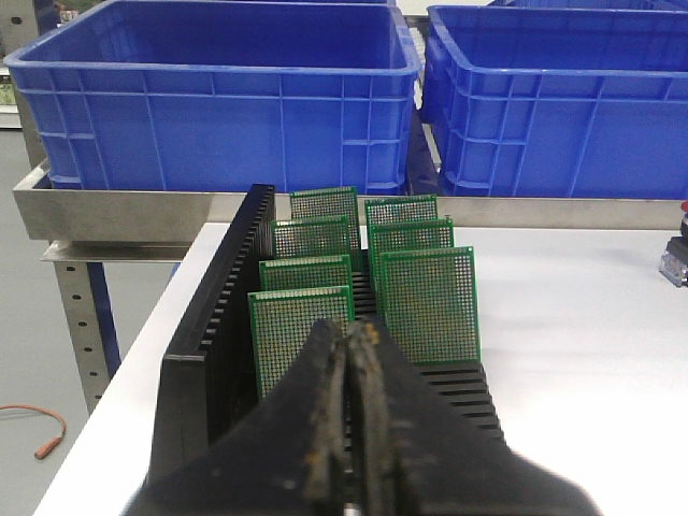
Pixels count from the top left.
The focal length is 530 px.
(1) Does the surface at 13,333 fall at a range of less than 73cm from the camera? Return JSON.
Solution: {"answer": false}
(2) Depth to the surface at 225,302, please. (in centimetres) Return JSON.
Solution: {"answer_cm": 29.8}
(3) Estimate, in the real 3D scene, the distance from the surface at 225,302 to the surface at 450,384. (in centimetres) Return JSON.
Solution: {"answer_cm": 14.9}
(4) how far between the surface at 12,420 and the surface at 649,125
(in centimetres) Return JSON.
Solution: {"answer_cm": 149.1}
